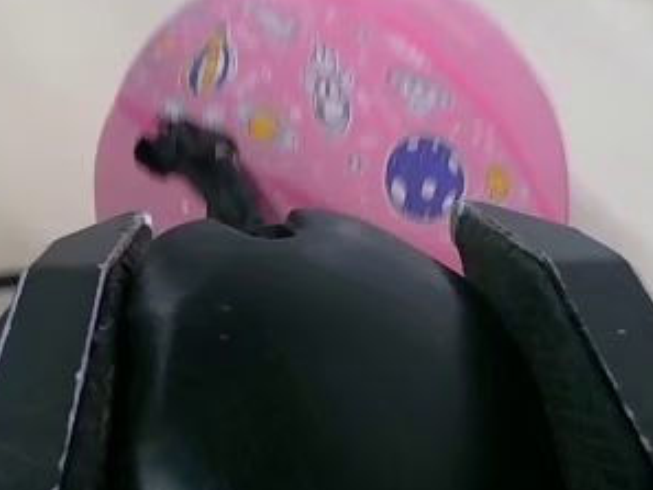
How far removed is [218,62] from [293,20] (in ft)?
0.10

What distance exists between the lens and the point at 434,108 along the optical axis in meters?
0.28

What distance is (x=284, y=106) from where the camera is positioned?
277 mm

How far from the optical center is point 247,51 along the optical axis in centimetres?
28.5

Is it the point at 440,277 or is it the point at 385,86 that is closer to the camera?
the point at 440,277

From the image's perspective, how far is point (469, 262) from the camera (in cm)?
9.2

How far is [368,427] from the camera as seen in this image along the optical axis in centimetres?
6.8

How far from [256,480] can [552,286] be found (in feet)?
0.09

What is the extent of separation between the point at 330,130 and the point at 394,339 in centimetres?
20.5

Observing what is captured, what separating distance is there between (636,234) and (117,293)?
42.4 centimetres

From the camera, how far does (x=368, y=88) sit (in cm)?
27.7

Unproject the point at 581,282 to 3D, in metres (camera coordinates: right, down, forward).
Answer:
(0.020, 0.003, 0.073)

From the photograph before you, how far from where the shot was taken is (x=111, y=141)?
1.003ft

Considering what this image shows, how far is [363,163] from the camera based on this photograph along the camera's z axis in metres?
0.27

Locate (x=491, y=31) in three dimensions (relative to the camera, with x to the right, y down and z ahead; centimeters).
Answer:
(5.6, -7.3, 29.9)

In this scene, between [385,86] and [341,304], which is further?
[385,86]
